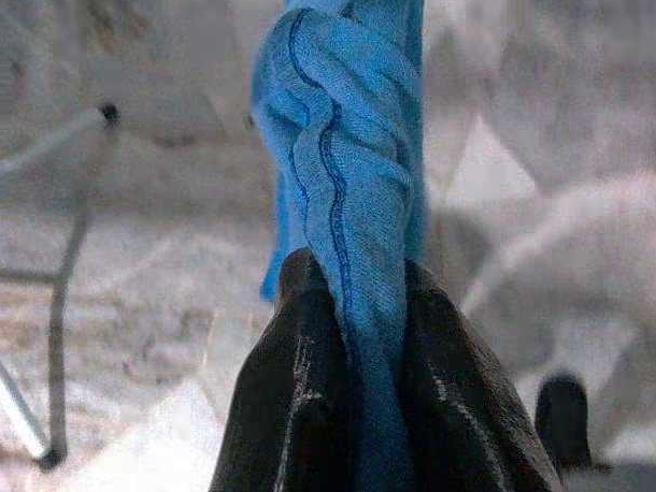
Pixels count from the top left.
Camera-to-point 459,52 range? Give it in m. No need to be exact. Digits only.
0.76
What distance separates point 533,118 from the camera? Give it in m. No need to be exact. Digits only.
0.73
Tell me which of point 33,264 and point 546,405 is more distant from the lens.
point 33,264
